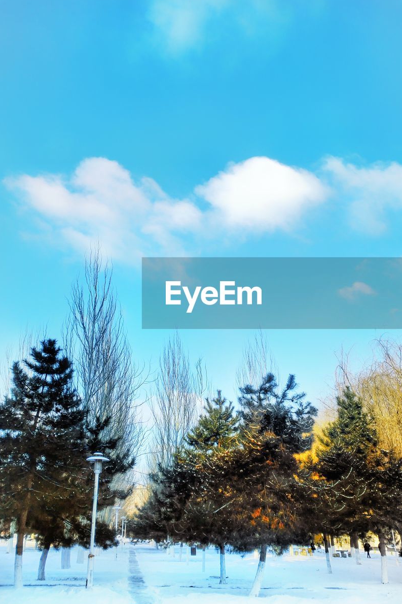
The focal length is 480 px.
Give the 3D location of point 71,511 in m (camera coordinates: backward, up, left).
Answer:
(-18.42, -7.88, 4.86)

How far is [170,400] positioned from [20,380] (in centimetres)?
2006

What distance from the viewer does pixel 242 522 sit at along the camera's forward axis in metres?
16.2

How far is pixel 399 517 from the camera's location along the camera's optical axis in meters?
20.8

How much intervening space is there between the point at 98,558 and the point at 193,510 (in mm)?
26100

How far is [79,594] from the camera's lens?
14.4m

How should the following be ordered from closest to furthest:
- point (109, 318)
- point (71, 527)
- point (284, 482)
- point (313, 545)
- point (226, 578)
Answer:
1. point (284, 482)
2. point (71, 527)
3. point (226, 578)
4. point (109, 318)
5. point (313, 545)

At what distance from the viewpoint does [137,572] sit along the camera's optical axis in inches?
1007

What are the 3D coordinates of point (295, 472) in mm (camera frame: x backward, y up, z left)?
(-16149, -5676, -3151)

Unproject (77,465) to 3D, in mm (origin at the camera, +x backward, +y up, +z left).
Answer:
(-17837, -5960, 4494)

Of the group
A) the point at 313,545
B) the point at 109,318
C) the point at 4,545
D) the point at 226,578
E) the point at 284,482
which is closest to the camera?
the point at 284,482

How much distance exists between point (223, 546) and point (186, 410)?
15576 millimetres

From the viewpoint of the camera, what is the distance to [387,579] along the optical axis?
783 inches

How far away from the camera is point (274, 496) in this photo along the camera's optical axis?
15841 mm

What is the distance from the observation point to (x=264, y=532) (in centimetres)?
1587

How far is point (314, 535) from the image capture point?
25.4 meters

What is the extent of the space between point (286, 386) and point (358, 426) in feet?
41.0

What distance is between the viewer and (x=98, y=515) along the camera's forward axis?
85.9 ft

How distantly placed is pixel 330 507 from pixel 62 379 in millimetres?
12380

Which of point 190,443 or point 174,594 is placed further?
point 190,443

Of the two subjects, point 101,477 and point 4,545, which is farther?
point 4,545

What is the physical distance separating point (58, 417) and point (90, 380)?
9.72 metres
